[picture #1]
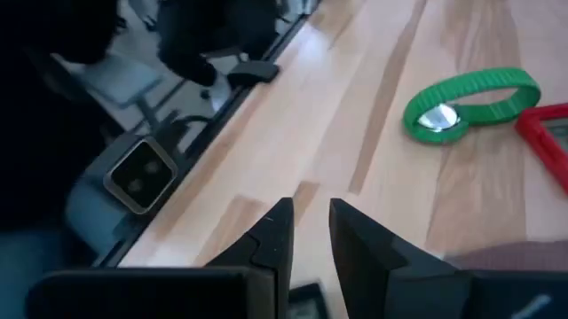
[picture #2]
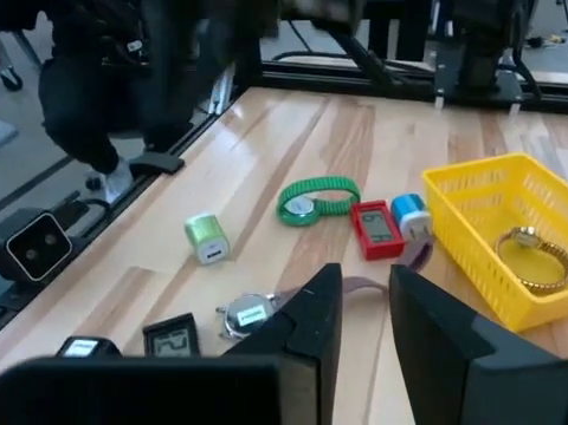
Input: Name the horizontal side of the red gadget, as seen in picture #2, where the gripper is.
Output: left
